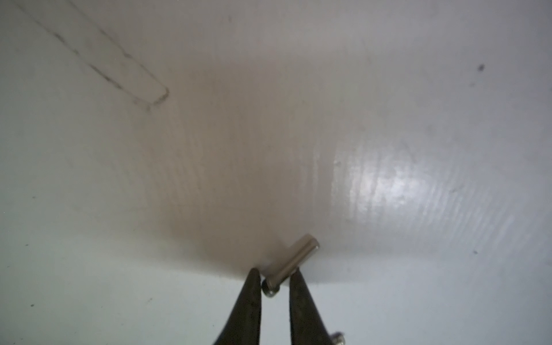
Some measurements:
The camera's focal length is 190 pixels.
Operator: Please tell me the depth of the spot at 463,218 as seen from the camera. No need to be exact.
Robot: 7 cm.
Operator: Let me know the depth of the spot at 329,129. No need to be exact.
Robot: 6 cm.
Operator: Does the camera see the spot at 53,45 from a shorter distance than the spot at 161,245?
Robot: Yes.
